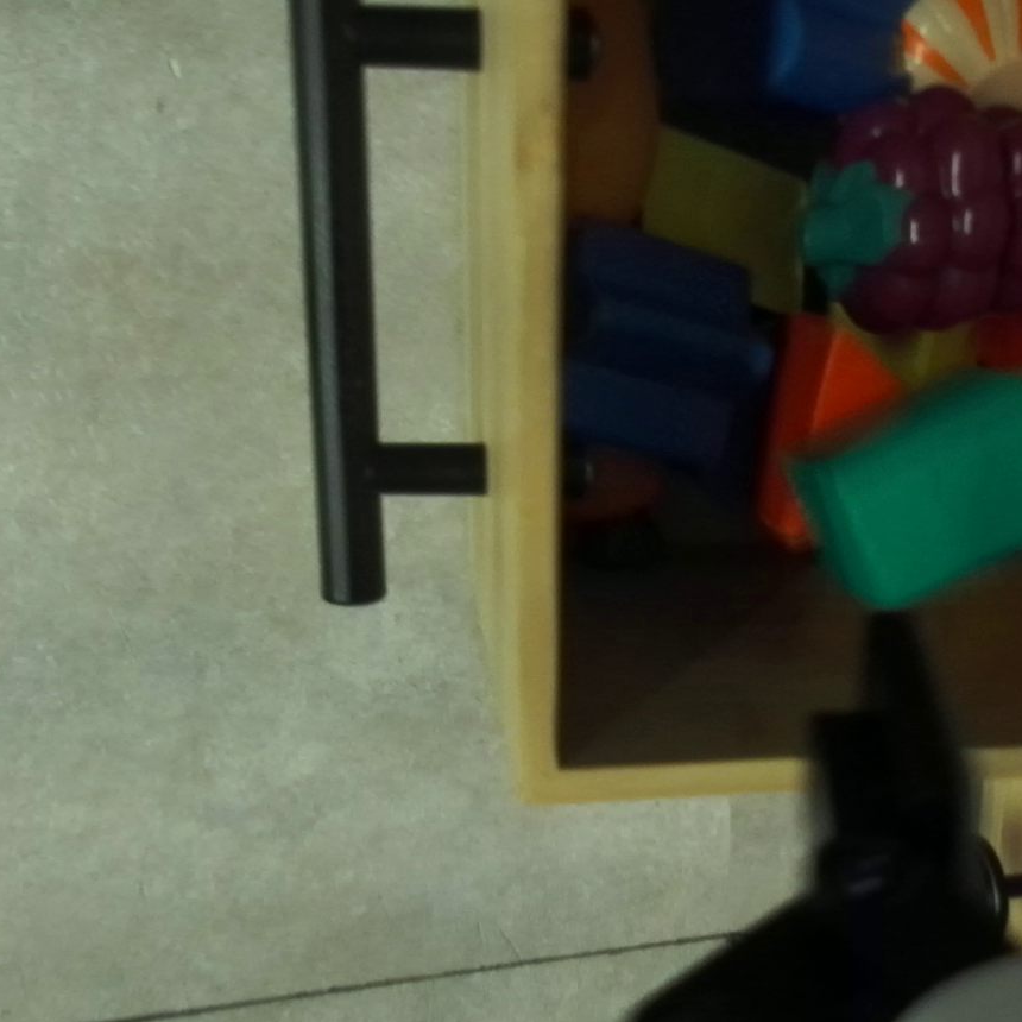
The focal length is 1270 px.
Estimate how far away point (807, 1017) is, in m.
0.103
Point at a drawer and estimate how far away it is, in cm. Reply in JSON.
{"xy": [515, 429], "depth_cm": 18.3}
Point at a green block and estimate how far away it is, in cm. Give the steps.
Location: (946, 493)
Edge pixels: (904, 403), (981, 570)
Span in pixels = sqrt((981 - 904)**2 + (570 - 403)**2) = 184 px
True span ~ 3.6 cm
Distance from the camera = focal length * true span / span in pixels = 1270 * 3.6 / 184 = 24.8 cm
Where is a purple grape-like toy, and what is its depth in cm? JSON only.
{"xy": [989, 212], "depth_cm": 25.9}
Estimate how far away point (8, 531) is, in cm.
30.1
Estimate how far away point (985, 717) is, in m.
0.222
